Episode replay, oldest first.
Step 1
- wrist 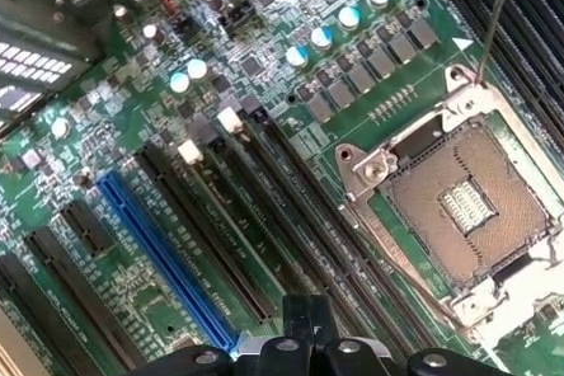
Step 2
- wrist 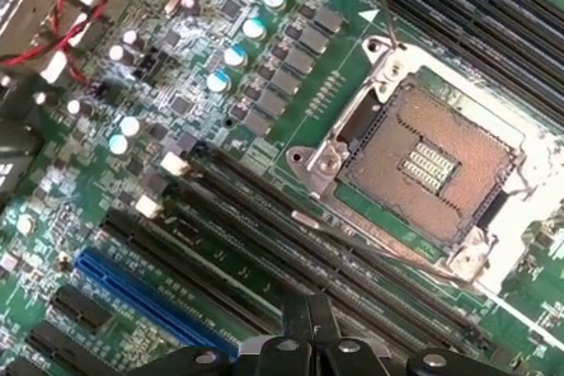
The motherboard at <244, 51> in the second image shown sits 21 cm from the camera.
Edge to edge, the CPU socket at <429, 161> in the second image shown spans 9 cm.
